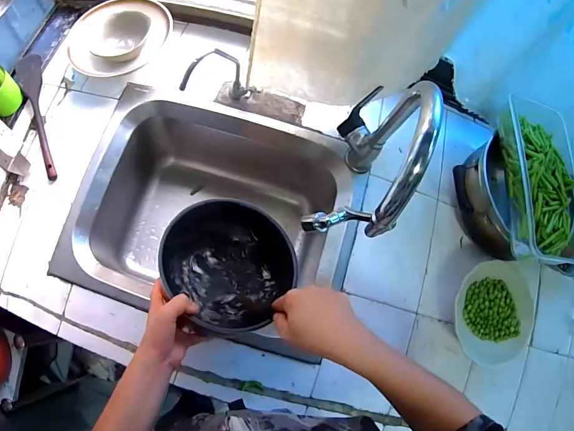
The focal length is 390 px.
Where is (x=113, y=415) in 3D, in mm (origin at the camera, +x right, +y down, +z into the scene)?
(-197, 228, 365)

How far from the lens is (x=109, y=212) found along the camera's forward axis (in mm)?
708

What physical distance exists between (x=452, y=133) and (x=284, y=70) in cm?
41.7

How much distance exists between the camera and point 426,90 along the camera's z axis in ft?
1.281

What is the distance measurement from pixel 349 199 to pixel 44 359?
907mm

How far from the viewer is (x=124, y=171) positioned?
0.704 m

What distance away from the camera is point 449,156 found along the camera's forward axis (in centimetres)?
76.5

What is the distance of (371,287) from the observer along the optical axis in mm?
661

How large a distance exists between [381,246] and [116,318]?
1.583 ft

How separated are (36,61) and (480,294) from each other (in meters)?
1.023

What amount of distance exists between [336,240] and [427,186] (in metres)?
0.229

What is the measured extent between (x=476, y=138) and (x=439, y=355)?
481 millimetres

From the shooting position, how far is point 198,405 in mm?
600

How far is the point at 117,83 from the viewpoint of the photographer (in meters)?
0.696

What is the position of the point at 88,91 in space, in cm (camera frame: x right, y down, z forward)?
(-40.1, -26.3, 68.7)

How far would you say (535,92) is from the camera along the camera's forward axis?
0.576 meters

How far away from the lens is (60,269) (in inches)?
23.20

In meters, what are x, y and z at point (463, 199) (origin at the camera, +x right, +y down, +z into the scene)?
(0.297, -0.031, 0.602)
